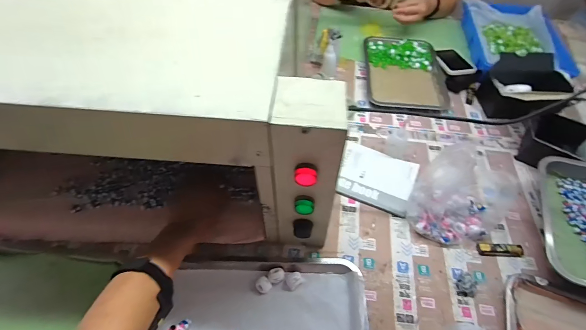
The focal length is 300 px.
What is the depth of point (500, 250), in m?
0.539
